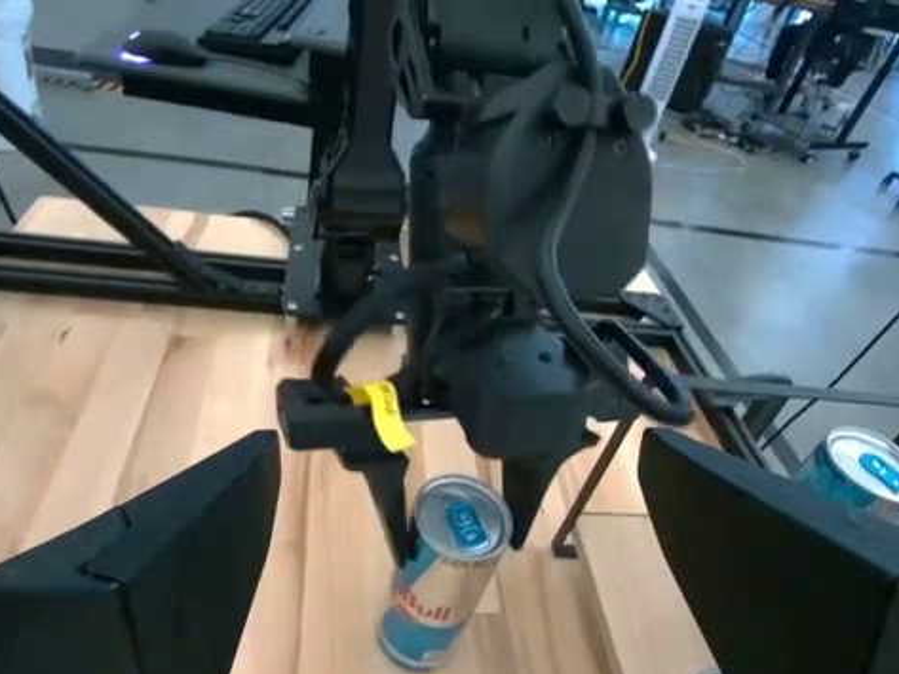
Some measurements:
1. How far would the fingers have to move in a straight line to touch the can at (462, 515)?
0.222 m
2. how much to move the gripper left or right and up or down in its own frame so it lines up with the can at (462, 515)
right 0.016 m, down 0.139 m
